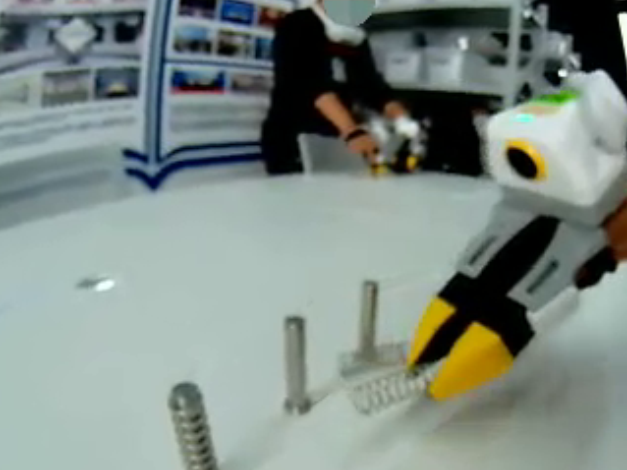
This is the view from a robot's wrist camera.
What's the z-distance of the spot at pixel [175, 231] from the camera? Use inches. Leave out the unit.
25.8

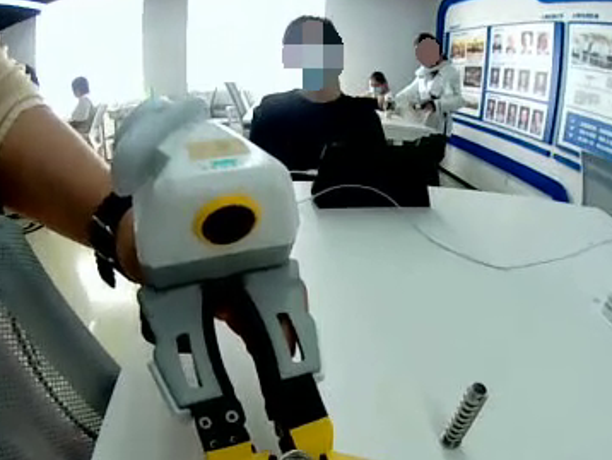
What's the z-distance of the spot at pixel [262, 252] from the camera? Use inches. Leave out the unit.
6.7

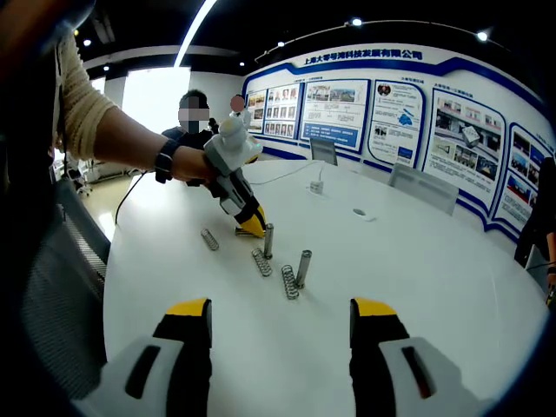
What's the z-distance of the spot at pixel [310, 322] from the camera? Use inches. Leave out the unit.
7.1

